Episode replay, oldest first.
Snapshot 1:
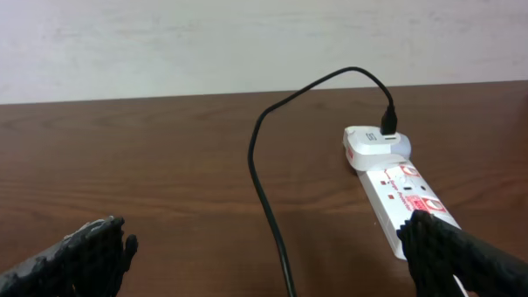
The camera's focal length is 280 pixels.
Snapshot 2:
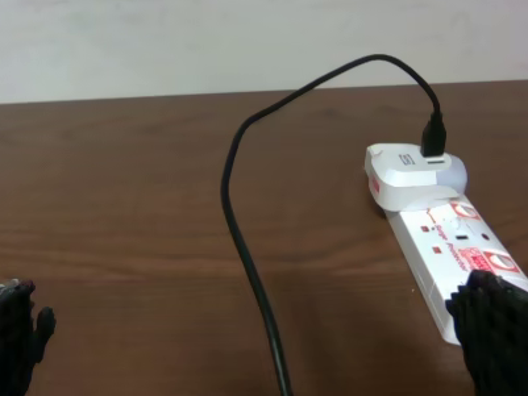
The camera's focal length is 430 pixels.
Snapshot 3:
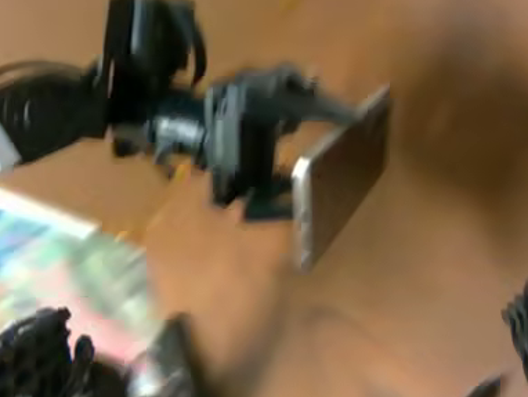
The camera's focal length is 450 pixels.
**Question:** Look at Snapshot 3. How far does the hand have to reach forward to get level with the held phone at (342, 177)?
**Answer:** 19.6 centimetres

